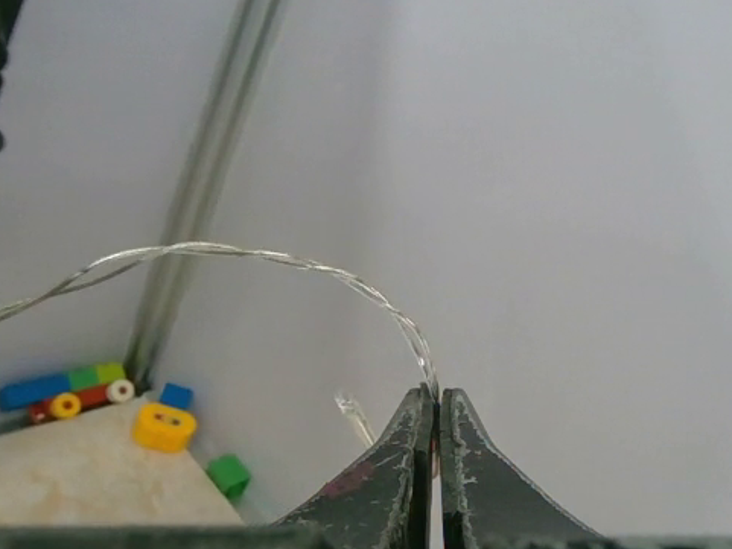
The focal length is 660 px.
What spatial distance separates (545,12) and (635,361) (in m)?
0.269

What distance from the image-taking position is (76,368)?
0.811 metres

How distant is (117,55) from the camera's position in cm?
59.7

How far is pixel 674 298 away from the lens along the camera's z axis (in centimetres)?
44.8

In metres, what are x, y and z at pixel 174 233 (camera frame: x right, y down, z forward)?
(-0.208, -0.044, 0.764)

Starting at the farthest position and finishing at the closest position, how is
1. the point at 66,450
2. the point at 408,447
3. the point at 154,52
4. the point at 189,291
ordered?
the point at 189,291 → the point at 66,450 → the point at 154,52 → the point at 408,447

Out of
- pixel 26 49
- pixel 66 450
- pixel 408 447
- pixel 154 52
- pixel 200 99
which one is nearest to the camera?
pixel 408 447

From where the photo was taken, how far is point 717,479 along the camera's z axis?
0.442 m

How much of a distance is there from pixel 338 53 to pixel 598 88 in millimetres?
251

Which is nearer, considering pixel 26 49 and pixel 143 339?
pixel 26 49

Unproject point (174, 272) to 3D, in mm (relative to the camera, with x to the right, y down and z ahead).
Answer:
(-216, 0, 791)

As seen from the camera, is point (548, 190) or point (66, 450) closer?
point (548, 190)

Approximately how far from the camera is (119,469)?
735 mm

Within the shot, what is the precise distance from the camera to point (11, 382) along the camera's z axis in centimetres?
76.2

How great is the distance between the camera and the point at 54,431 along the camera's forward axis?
29.31 inches

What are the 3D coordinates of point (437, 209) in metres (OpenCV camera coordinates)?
(0.063, -0.056, 0.570)

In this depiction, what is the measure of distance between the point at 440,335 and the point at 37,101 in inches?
15.10

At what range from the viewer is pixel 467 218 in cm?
55.1

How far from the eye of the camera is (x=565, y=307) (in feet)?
1.654

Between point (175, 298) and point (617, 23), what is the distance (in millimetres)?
575

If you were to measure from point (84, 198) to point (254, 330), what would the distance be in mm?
210

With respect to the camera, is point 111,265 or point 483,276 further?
point 111,265
